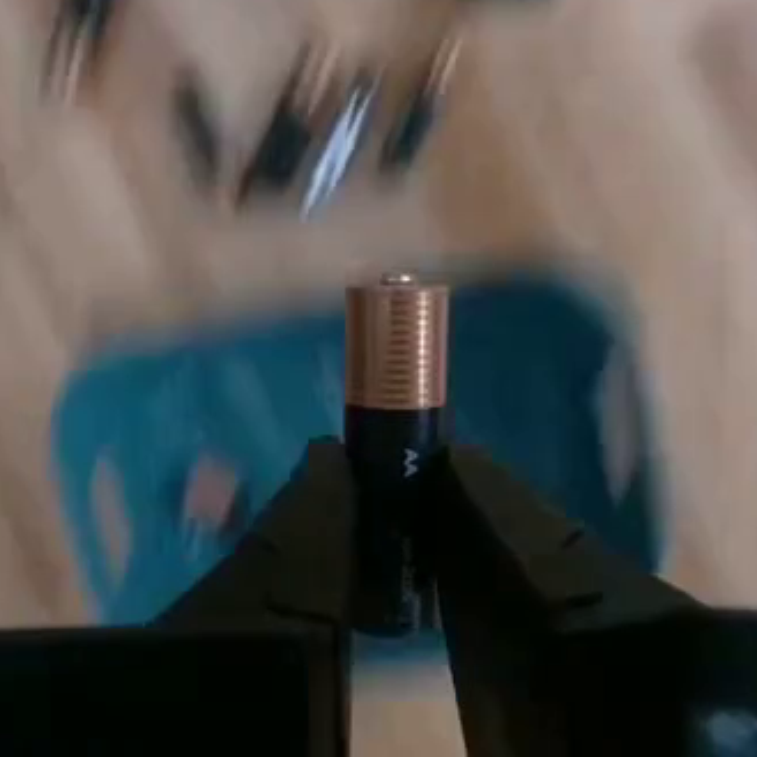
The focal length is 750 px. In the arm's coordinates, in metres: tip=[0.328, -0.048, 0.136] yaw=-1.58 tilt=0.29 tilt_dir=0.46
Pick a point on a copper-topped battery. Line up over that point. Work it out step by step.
Copper-topped battery: pixel (394, 373)
Going straight down, the gripper lands at: (394, 472)
Error right in the picture ≈ 0.000 m
Error up in the picture ≈ 0.017 m
Picture right, in the arm's axes = (cos(yaw), sin(yaw)) = (cos(-1.58), sin(-1.58)) = (-0.009, -1.000)
Picture up, in the arm's axes = (-sin(yaw), cos(yaw)) = (1.000, -0.009)
Move = error right × picture right + error up × picture up = 0.000 × (-0.009, -1.000) + 0.017 × (1.000, -0.009) = (0.017, 0.000) m
Target = tip + move = (0.328, -0.048) + (0.017, 0.000) = (0.345, -0.048) m
Length of the move = √(0.017² + 0.000²) = 0.017 m
Lined up already (within 0.02 m)? 0.017 < 0.02, so yes
